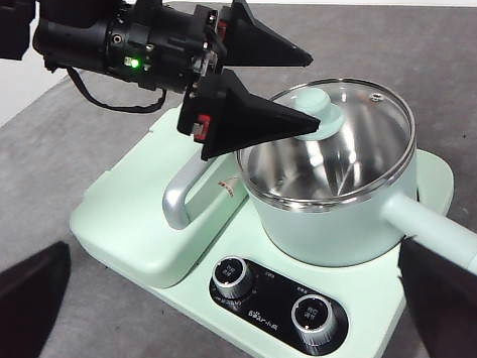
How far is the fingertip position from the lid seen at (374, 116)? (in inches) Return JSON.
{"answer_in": 11.8}

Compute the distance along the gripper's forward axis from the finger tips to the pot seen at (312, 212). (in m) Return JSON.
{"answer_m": 0.208}

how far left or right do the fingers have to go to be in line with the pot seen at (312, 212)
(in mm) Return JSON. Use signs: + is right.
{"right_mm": 61}

